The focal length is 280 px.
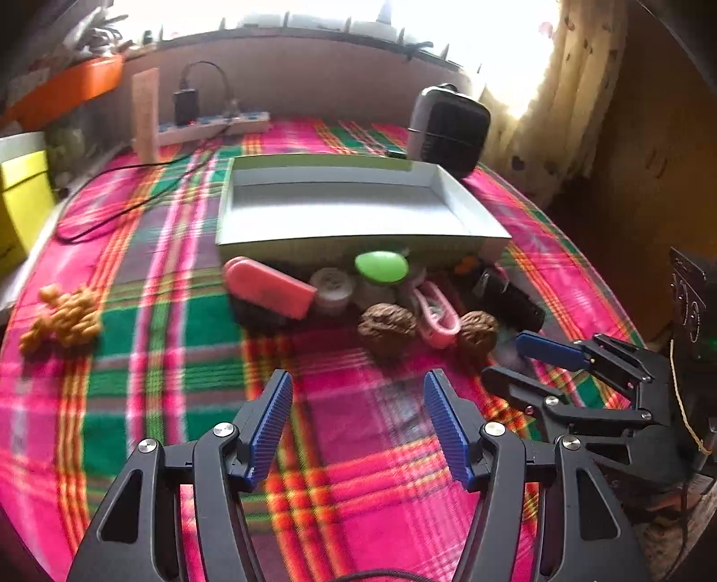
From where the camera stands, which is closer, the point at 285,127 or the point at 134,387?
the point at 134,387

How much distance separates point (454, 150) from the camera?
13.18 inches

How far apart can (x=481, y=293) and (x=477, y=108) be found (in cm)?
29.1

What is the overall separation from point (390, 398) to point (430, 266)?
11.6cm

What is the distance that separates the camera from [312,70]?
43.8 cm

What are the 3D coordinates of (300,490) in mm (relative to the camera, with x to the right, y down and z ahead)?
(-27, 87, 106)

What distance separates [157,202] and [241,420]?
10.33 inches

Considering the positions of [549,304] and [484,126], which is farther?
[484,126]

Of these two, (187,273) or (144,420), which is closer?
(144,420)

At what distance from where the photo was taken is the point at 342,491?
0.109m

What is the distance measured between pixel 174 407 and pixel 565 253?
0.472 m

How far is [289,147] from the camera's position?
346 mm

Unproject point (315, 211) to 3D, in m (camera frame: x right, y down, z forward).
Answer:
(-0.039, -0.086, 0.241)

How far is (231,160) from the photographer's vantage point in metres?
0.219

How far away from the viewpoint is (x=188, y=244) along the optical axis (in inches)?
7.42

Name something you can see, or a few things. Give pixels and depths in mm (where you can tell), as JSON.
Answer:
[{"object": "shallow green-and-white box", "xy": [354, 211], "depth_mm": 253}, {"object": "round tin", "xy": [332, 287], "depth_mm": 164}, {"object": "tan knotted toy", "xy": [63, 318]}, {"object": "green lid", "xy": [381, 267], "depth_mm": 166}, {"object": "pink clip", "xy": [437, 314], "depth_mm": 174}, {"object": "pink case", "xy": [269, 287], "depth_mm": 129}]

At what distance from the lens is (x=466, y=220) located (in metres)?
0.275

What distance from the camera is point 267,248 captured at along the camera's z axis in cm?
15.7
